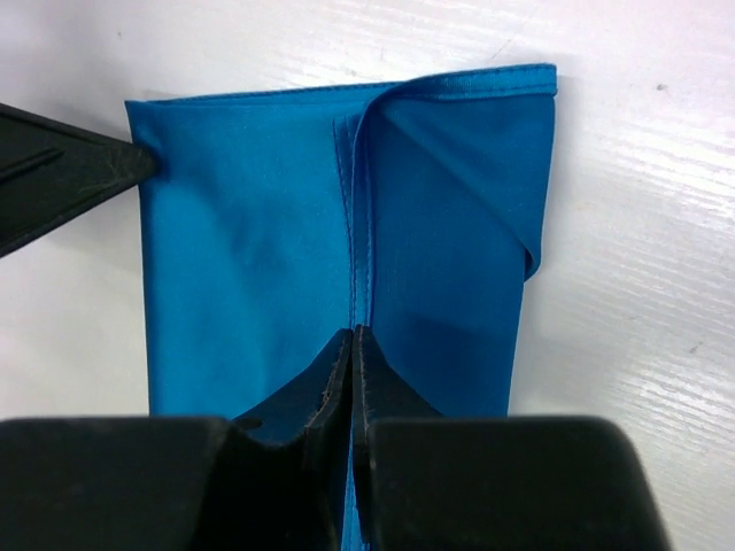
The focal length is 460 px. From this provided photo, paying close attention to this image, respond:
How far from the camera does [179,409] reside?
22.9cm

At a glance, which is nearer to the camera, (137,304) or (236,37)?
(236,37)

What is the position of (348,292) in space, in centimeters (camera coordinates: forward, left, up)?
(17.8, 0.8, -0.5)

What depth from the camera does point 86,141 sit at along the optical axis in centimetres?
18.5

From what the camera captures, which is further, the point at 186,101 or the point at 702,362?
the point at 186,101

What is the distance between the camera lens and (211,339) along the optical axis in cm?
21.4

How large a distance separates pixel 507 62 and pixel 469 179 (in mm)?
41

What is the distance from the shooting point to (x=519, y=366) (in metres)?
0.170

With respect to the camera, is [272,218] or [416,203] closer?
[416,203]

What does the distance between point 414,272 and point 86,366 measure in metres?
0.207

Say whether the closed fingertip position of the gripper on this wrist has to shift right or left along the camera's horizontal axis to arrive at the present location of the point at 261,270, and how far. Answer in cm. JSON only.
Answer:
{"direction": "left", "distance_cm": 4.2}

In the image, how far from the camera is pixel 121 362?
0.246 meters

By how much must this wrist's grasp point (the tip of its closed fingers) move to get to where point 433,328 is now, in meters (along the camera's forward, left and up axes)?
(0.019, -0.029, 0.001)

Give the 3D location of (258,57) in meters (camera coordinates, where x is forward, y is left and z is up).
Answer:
(0.184, 0.045, 0.090)

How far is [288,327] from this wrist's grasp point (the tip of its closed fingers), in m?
0.054

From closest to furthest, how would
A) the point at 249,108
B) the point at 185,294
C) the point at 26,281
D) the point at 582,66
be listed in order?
the point at 582,66 < the point at 249,108 < the point at 185,294 < the point at 26,281

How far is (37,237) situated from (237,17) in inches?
4.63

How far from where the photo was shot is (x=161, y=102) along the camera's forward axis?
0.669ft

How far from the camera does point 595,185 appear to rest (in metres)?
0.149

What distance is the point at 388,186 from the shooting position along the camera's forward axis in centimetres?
16.4

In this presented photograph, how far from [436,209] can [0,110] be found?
0.164m

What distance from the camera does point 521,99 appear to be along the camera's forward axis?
147 millimetres

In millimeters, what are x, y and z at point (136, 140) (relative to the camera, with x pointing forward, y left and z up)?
(210, 109, 65)

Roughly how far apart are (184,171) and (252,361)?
0.299ft

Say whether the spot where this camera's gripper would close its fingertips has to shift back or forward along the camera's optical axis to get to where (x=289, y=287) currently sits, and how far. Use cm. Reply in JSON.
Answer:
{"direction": "forward", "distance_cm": 4.3}

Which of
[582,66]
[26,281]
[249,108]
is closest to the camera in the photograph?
[582,66]

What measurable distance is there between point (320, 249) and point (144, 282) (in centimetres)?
10.6
